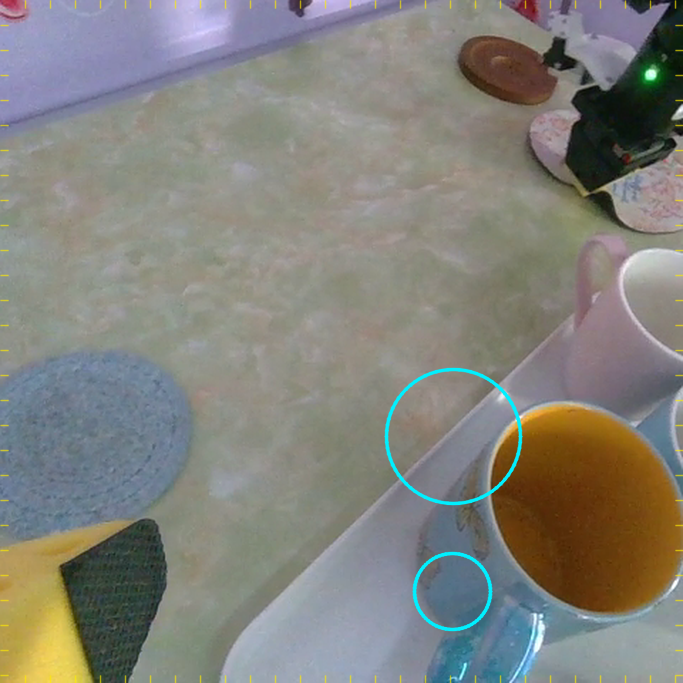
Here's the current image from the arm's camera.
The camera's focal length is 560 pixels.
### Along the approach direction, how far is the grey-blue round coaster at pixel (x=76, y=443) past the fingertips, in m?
0.15 m more.

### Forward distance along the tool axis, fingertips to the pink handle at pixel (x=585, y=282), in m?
Roughly 0.28 m.

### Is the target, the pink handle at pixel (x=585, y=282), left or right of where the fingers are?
I'd say right.

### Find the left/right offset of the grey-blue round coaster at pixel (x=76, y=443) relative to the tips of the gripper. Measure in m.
About 0.18 m left, I think.

